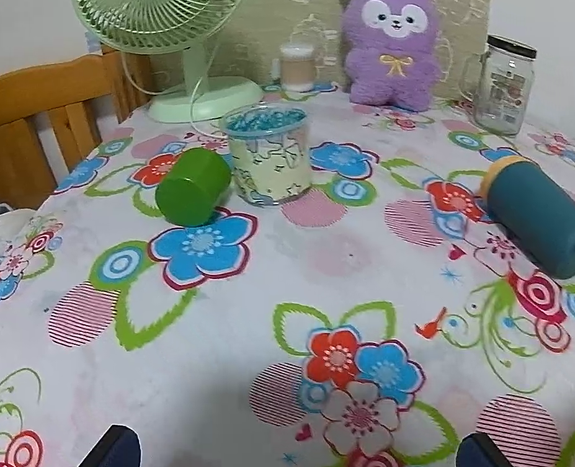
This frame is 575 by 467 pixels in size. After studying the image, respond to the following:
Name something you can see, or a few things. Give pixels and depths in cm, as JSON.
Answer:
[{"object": "table", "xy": [229, 322], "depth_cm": 22.8}]

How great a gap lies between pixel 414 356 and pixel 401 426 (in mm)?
46

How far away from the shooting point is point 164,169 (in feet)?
1.29

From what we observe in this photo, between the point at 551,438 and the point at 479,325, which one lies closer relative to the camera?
the point at 551,438

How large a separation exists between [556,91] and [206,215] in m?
0.65

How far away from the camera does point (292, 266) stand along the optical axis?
26.5 cm

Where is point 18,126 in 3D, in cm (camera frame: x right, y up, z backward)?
(-56.6, 26.8, -65.3)

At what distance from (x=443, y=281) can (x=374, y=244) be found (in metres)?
0.06

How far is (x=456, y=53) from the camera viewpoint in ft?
1.80

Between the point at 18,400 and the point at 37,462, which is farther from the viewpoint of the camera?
the point at 18,400

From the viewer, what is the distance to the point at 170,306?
240 mm

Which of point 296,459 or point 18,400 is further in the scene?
point 18,400

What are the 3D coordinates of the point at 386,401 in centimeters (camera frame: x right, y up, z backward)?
(5.2, -8.7, -18.1)

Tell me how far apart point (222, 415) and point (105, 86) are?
631 mm

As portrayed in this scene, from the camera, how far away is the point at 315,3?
0.54 meters

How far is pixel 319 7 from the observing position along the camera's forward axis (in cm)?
53.8

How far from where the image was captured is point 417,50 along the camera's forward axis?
476mm

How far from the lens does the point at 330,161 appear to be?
38.8 cm
